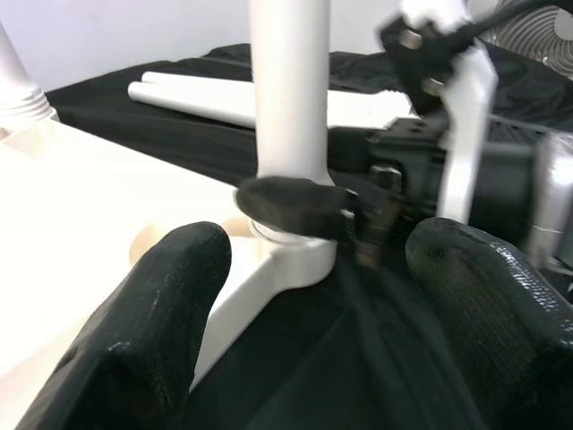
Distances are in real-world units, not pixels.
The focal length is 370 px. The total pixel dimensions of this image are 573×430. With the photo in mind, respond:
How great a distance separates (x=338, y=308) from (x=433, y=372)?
0.056m

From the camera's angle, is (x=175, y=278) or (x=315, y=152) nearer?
(x=175, y=278)

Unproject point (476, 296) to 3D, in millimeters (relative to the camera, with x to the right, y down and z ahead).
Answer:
(36, 16, 70)

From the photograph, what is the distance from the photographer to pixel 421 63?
0.448 feet

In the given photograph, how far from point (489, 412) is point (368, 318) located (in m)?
0.132

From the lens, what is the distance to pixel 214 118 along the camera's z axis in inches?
15.69

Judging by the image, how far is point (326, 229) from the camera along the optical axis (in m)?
0.146

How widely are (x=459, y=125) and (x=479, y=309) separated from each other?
89 mm

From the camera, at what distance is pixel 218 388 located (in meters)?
0.170

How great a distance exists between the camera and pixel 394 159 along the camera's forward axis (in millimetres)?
160

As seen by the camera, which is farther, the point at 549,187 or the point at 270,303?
the point at 270,303

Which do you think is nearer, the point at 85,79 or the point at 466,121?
the point at 466,121

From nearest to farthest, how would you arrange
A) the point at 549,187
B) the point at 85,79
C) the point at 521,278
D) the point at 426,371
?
the point at 521,278 < the point at 549,187 < the point at 426,371 < the point at 85,79

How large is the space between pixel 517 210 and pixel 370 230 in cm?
5.4

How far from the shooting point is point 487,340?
2.61 inches

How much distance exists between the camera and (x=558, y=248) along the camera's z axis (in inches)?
5.09

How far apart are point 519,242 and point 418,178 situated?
45 millimetres

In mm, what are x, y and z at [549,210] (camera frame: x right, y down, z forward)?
(91, -1, 128)

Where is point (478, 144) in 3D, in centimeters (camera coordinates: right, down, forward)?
(7.1, -2.6, 13.7)

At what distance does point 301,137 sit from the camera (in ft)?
0.521

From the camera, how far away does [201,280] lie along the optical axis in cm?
7.5

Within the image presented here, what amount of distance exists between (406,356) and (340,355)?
1.26 inches

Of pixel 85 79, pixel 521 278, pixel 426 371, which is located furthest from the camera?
pixel 85 79
